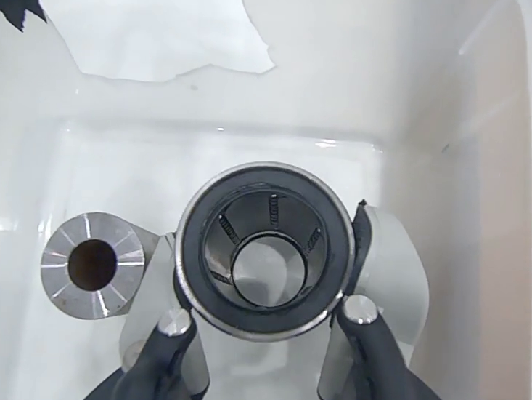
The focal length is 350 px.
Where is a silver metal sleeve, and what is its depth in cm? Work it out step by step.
Location: (91, 273)
Opposite edges: (69, 315), (116, 216)
Size in pixels = sqrt((116 - 69)^2 + (315 - 216)^2) = 110 px
True size ≈ 3.8 cm
Depth = focal length * true size / size in pixels = 350 * 3.8 / 110 = 12.1 cm
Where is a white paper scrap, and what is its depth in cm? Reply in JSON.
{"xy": [153, 28], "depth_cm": 11.7}
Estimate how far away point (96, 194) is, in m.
0.178
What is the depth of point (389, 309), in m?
0.098
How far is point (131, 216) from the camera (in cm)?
17.6
